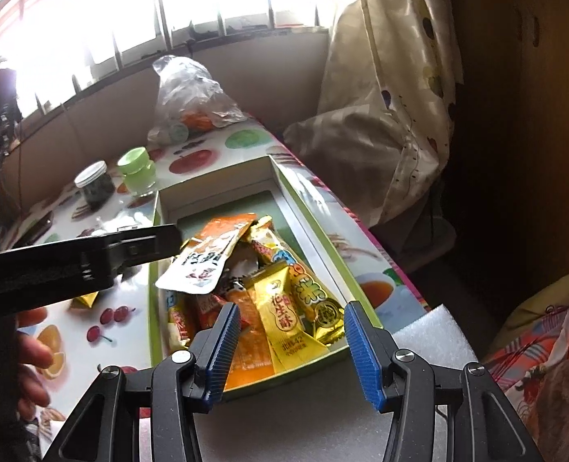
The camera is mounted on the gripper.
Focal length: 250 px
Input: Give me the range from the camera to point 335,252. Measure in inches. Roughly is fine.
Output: about 7 inches
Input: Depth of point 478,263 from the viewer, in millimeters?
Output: about 647 millimeters
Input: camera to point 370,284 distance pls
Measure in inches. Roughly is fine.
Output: about 8 inches
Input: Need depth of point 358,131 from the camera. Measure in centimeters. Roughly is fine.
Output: about 55 centimeters
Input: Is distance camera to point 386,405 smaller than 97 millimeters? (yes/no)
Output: yes
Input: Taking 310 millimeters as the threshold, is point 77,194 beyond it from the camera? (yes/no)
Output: yes
